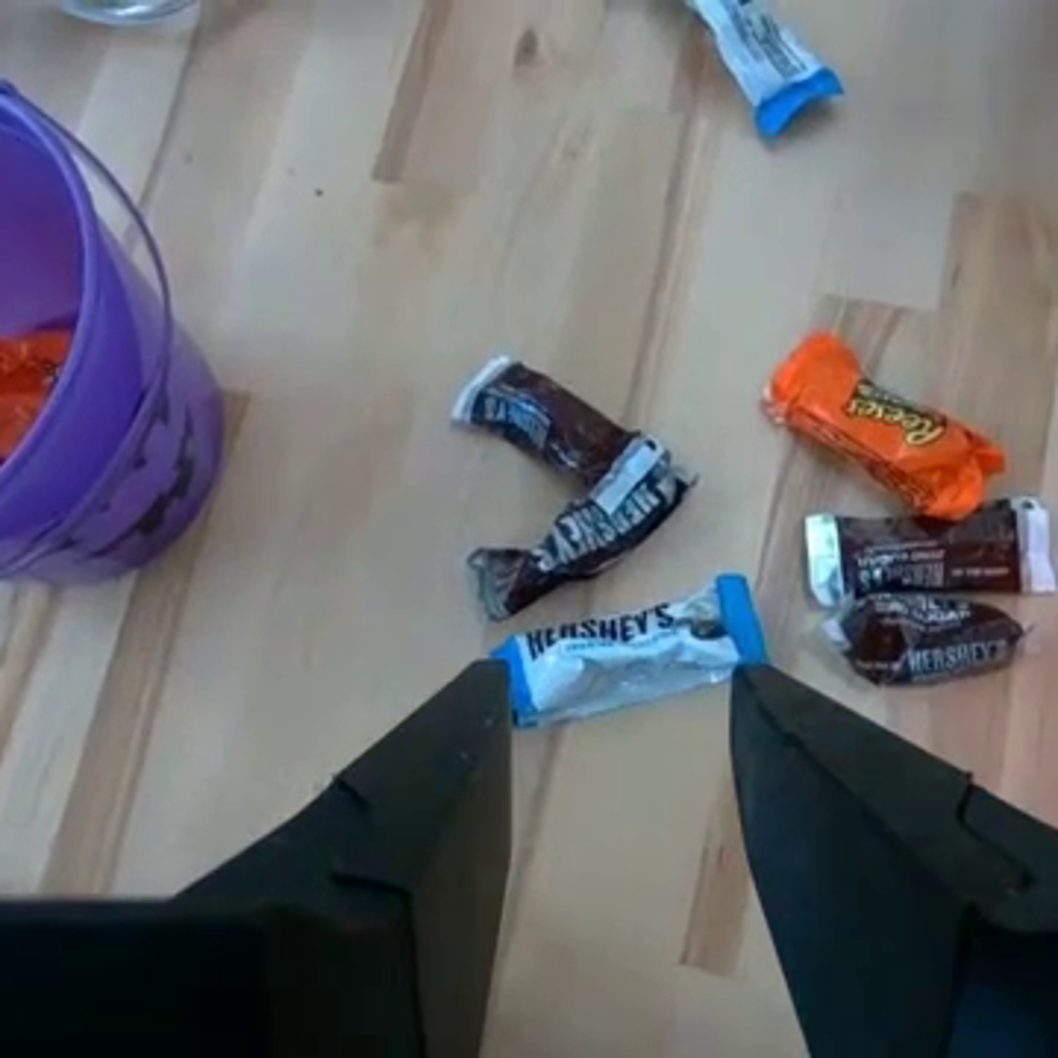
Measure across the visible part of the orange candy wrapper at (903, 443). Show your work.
Physical size ~ 7.9 cm
Endpoints: (783, 361), (979, 496)
Size in the image = sqrt((979 - 783)**2 + (496 - 361)**2) = 238 px
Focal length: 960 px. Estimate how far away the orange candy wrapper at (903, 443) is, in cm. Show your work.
Distance = focal length * physical size / size in the image = 960 * 7.9 / 238 = 31.9 cm
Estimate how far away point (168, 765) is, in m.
0.334
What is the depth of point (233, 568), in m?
0.346
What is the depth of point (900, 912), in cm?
6.7
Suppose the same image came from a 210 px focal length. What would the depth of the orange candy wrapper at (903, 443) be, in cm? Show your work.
Distance = focal length * physical size / size in the image = 210 * 7.9 / 238 = 7.0 cm
